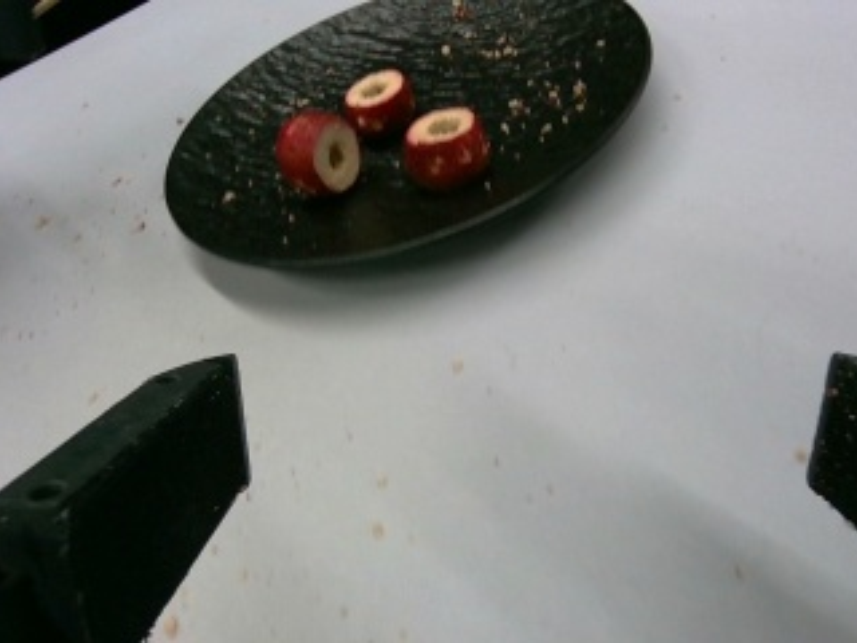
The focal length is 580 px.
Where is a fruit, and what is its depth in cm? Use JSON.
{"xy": [317, 143], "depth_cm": 20.9}
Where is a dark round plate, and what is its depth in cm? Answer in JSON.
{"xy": [542, 60], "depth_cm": 25.1}
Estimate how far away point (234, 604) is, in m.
0.144
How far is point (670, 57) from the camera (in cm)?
25.0
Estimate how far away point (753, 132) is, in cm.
20.7
